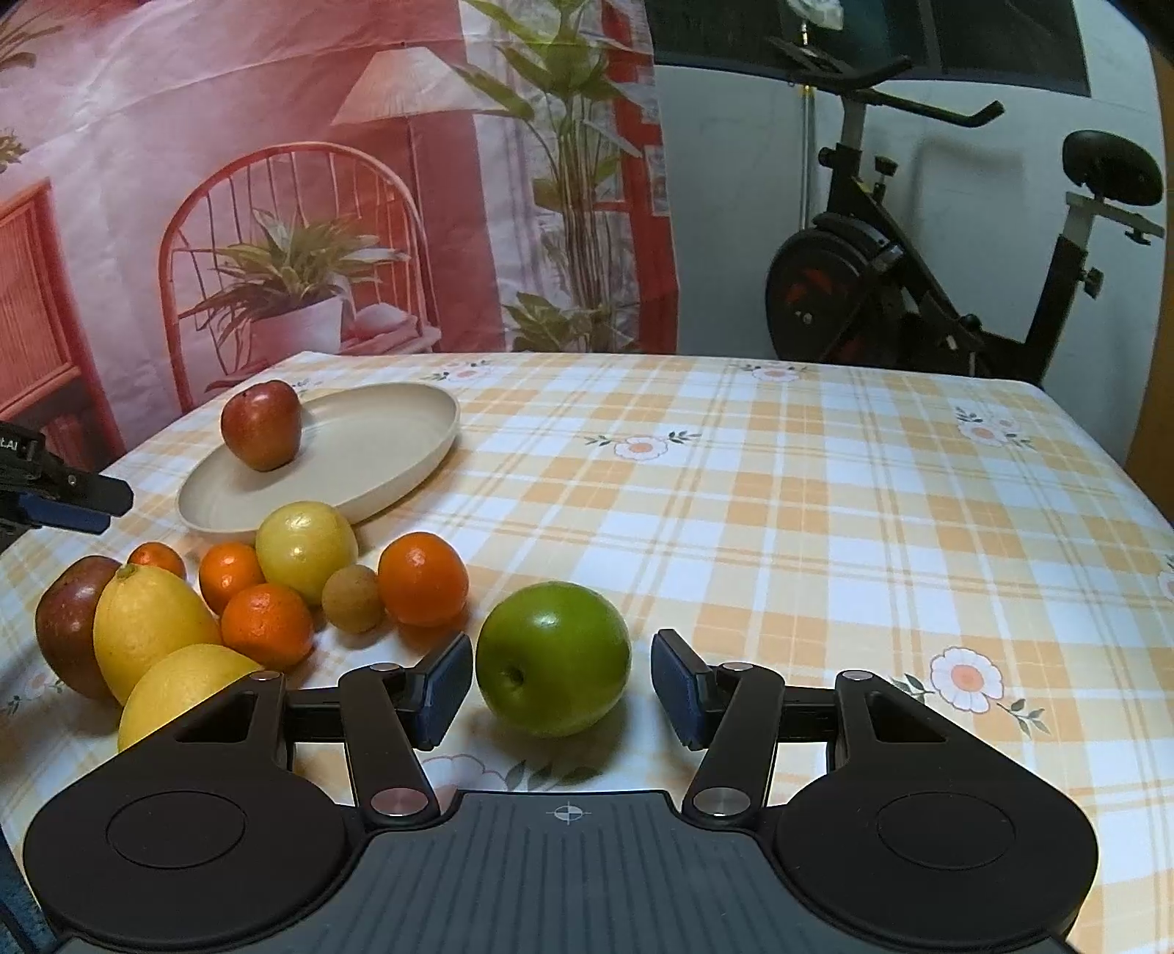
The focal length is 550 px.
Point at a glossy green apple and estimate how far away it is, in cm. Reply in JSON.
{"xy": [552, 659], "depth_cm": 12.3}
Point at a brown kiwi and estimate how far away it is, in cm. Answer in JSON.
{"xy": [354, 599], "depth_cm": 20.2}
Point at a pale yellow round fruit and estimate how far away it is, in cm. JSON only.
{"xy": [307, 541], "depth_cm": 21.0}
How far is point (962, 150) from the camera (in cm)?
81.4
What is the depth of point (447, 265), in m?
0.79
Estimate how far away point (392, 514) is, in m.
0.29
